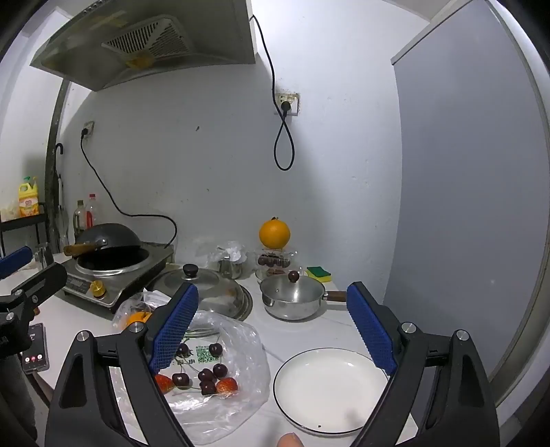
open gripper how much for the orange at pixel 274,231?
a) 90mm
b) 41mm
a)
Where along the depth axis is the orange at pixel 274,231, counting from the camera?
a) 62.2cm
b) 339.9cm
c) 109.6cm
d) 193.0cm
a)
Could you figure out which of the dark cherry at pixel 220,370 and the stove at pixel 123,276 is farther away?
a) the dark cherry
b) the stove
b)
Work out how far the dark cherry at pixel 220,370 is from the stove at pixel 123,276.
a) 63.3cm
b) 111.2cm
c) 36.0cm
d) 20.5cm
c)
